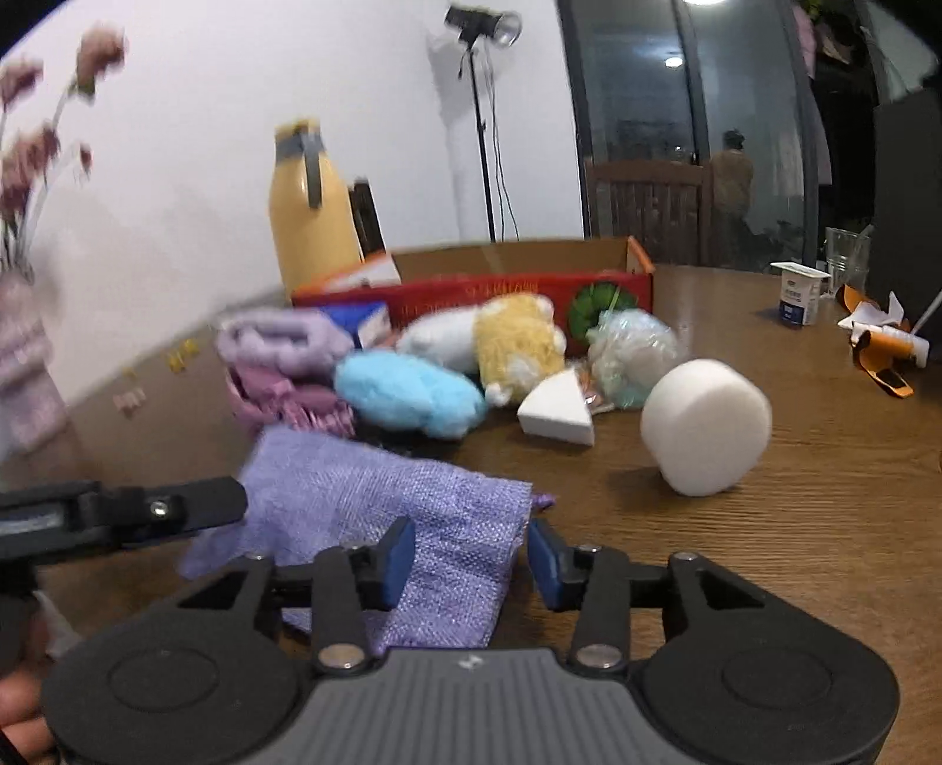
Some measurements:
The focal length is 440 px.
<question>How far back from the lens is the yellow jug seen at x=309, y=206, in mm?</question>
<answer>~559 mm.</answer>
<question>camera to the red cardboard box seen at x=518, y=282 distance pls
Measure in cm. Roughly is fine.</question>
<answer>~32 cm.</answer>
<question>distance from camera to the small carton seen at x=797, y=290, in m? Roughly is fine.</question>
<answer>~0.36 m.</answer>
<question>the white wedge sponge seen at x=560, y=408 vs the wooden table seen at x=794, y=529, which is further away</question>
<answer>The white wedge sponge.</answer>
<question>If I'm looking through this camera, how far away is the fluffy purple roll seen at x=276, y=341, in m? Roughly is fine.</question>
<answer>~0.26 m.</answer>
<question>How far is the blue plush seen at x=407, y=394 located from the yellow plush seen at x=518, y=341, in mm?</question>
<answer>~75 mm.</answer>
